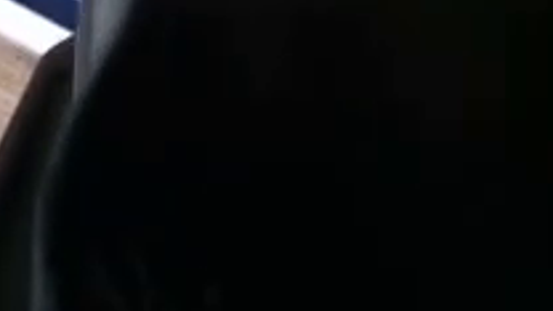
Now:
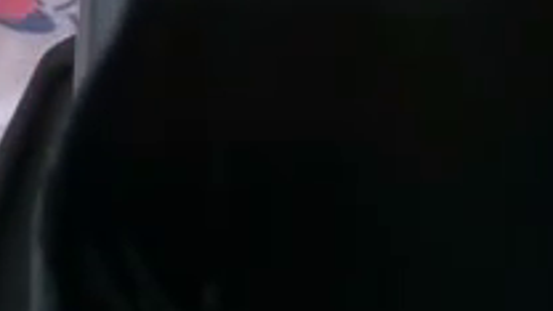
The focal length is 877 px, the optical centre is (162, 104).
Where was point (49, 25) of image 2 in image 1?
out of view
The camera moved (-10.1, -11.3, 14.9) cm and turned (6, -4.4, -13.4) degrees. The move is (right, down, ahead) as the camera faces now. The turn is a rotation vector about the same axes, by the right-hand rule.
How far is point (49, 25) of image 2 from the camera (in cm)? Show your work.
In image 1: out of view, so can't triangulate
Depth: about 27.0 cm
